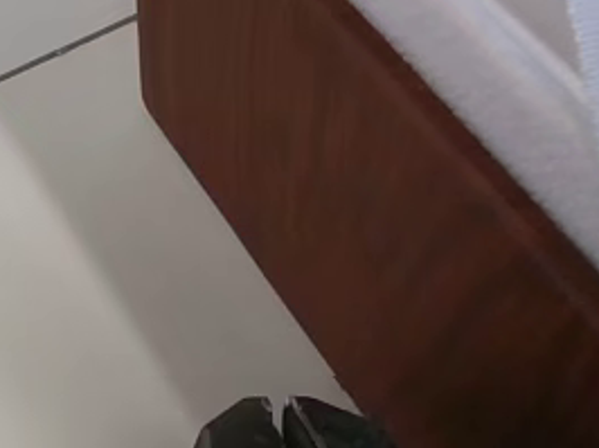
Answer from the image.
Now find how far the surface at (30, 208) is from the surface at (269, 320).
0.045 metres
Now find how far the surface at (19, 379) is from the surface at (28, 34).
0.071 metres
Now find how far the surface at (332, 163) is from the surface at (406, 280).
0.016 metres
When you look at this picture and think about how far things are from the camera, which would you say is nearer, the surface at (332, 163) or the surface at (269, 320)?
the surface at (332, 163)
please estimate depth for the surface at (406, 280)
0.100 metres
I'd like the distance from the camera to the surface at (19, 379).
0.129 metres
